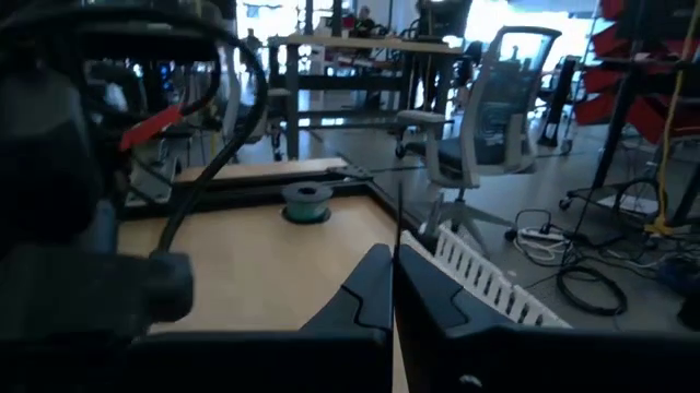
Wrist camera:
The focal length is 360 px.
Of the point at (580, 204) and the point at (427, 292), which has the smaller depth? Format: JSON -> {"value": "point at (427, 292)"}
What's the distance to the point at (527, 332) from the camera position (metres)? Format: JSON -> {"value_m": 0.04}
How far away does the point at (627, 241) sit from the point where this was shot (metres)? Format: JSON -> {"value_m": 1.98}
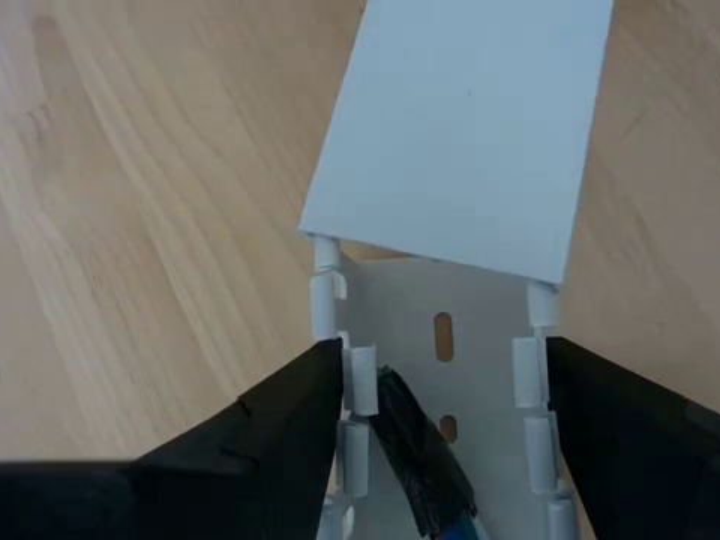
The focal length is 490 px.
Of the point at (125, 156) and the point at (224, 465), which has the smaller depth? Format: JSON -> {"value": "point at (224, 465)"}
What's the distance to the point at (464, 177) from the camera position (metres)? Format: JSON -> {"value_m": 0.09}
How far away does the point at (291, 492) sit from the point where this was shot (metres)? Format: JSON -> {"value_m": 0.07}
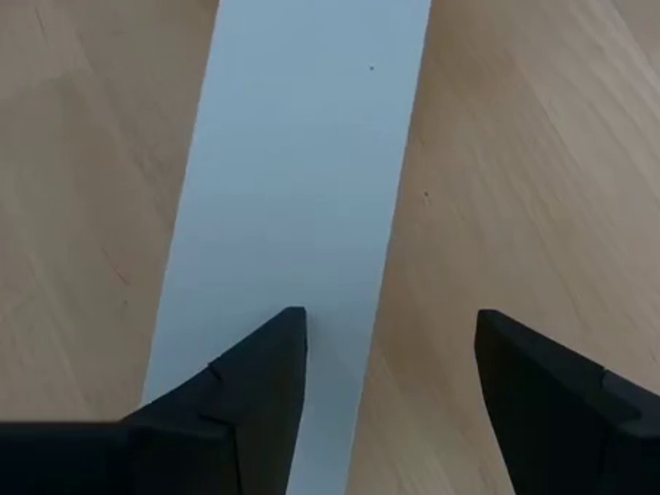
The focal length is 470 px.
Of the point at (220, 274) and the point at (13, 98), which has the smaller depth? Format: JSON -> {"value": "point at (220, 274)"}
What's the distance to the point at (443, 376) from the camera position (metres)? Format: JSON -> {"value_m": 0.15}
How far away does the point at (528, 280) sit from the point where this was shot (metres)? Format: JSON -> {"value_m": 0.15}
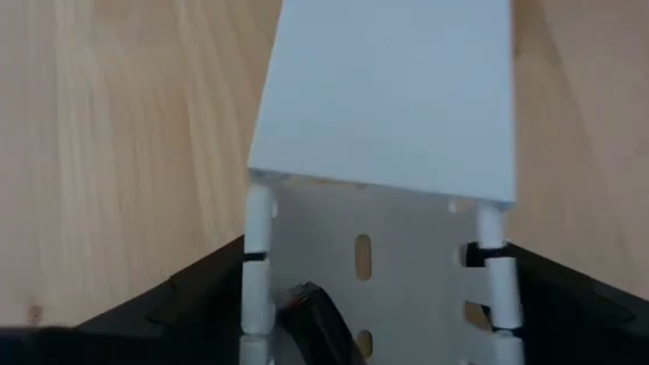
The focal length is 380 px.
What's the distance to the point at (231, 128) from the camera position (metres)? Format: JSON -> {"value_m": 0.12}
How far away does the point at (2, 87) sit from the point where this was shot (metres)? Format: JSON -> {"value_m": 0.13}
